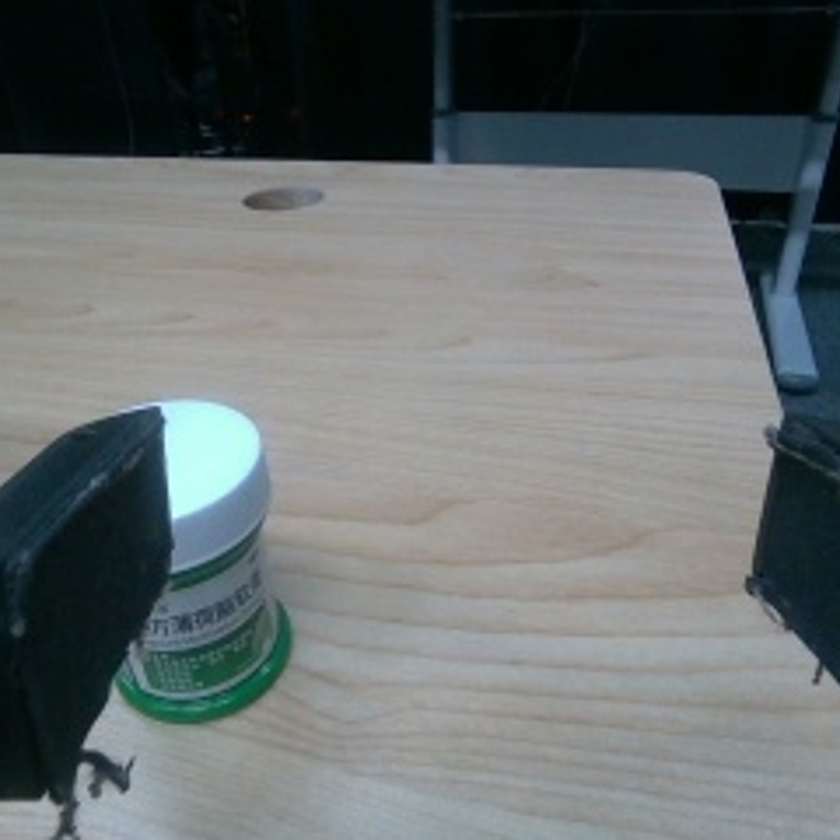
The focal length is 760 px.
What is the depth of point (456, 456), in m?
0.230
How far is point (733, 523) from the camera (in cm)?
20.0
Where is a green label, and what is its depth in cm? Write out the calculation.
Location: (211, 593)
Edge pixels: (133, 675), (269, 595)
Span in the image = sqrt((269 - 133)^2 + (675 - 595)^2) = 158 px
Real span: about 3.1 cm
Distance = focal length * real span / span in the image = 760 * 3.1 / 158 = 14.9 cm
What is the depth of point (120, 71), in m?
1.794
